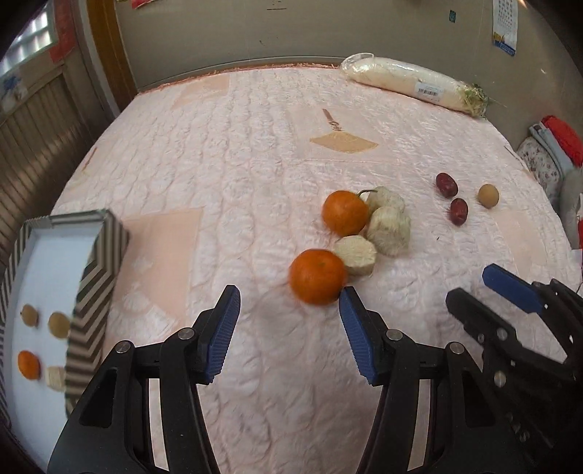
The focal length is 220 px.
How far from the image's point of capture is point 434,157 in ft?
0.724

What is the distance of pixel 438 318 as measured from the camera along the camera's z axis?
0.410ft

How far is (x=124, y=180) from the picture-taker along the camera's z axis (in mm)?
208

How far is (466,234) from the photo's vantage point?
0.529ft

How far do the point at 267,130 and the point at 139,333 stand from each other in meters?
0.240

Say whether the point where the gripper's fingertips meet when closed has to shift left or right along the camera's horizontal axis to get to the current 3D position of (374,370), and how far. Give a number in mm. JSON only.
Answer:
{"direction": "right", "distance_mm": 29}

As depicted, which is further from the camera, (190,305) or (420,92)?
(420,92)

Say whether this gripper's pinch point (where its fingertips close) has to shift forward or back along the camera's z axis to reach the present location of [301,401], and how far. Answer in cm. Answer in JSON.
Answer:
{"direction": "back", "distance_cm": 2.7}

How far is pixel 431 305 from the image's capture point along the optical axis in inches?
5.13

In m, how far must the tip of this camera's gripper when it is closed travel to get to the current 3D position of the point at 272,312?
0.015

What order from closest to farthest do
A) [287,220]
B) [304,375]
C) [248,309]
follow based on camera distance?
[304,375]
[248,309]
[287,220]

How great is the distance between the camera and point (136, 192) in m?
0.195

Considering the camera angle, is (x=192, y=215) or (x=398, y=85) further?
(x=398, y=85)

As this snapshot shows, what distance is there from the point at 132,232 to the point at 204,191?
7.8 cm

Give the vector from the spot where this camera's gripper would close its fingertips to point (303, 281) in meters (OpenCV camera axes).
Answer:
(0.008, -0.012, -0.011)

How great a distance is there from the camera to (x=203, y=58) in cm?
46.1

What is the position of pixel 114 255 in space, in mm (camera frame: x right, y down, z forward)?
(-139, 13, 140)

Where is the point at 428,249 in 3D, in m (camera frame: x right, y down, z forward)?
(0.112, 0.008, 0.155)

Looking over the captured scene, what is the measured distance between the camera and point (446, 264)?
0.146m

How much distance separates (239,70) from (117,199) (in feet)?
1.308

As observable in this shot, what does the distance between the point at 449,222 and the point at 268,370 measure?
193 millimetres

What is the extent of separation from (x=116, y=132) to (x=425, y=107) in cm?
56.8

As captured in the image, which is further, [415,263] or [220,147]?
[220,147]

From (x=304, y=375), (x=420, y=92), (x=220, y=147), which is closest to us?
(x=304, y=375)

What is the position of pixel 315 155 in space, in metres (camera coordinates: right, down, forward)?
(0.027, -0.083, 0.213)

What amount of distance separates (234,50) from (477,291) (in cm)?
73.1

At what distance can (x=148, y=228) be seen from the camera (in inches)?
6.64
